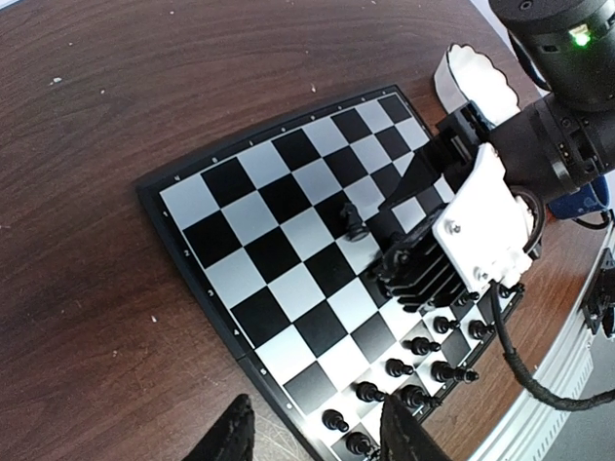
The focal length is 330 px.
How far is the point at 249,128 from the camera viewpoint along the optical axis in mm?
272

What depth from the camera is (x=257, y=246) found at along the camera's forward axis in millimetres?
231

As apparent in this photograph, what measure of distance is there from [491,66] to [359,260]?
359 mm

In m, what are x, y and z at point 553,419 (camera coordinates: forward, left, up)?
(0.308, -0.334, -0.255)

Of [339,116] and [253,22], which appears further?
[253,22]

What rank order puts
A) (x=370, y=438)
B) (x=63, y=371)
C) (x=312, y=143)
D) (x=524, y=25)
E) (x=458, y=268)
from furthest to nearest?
(x=312, y=143) → (x=370, y=438) → (x=63, y=371) → (x=458, y=268) → (x=524, y=25)

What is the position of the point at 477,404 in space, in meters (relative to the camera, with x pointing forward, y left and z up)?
(0.277, -0.176, -0.180)

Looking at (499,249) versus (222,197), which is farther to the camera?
(222,197)

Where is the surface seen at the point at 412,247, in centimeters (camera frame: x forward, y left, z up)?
(13.2, -4.4, -0.7)

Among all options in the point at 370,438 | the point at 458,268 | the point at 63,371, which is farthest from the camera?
the point at 370,438

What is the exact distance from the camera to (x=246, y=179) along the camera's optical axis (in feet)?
0.791

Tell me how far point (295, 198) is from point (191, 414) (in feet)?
0.588

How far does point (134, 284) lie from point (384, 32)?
0.408 m

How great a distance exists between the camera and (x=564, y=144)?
131 mm

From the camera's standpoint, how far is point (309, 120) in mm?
273

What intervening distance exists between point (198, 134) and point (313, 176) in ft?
0.335

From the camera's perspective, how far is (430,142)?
18.6 centimetres

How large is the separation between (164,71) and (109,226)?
15.0 cm

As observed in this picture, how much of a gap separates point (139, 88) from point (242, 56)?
0.342ft

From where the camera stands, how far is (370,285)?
0.252 meters

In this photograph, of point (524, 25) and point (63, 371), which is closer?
point (524, 25)

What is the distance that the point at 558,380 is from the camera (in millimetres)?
328

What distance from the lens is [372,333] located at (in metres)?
0.242
